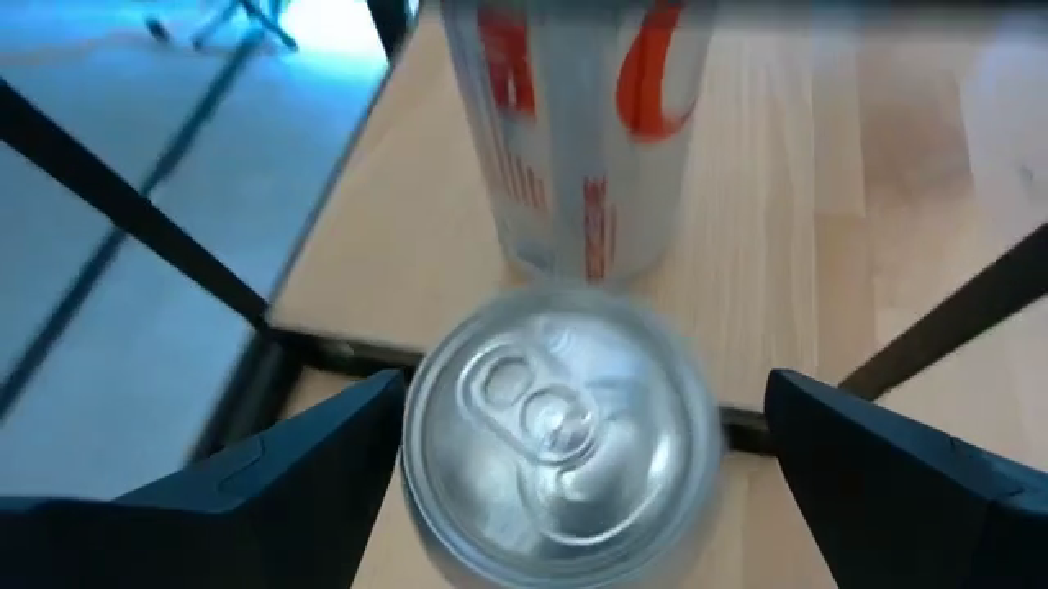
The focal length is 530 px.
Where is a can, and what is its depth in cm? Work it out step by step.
Location: (562, 450)
Opposite edges: (403, 437), (721, 437)
Size in pixels = 721 - 403 = 318 px
Actual size: about 5.6 cm
Depth = focal length * actual size / size in pixels = 530 * 5.6 / 318 = 9.3 cm
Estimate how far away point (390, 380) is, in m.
0.10
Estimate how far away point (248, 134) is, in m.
1.51
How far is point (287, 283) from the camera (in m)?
0.21
